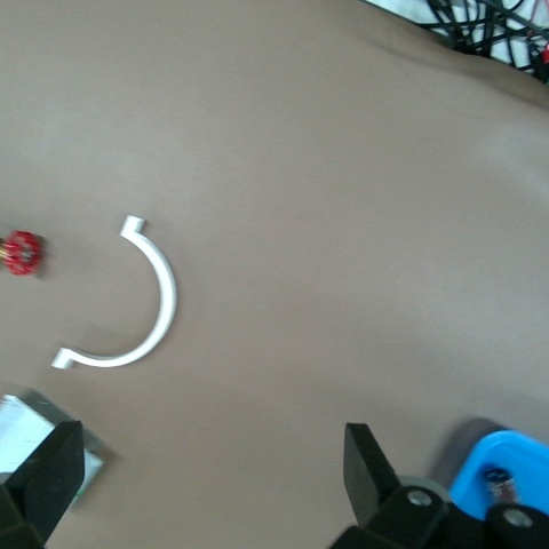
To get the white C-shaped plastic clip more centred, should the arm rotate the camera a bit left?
Yes
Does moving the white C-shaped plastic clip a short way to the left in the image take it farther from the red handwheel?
No
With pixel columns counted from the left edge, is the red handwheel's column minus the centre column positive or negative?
Negative
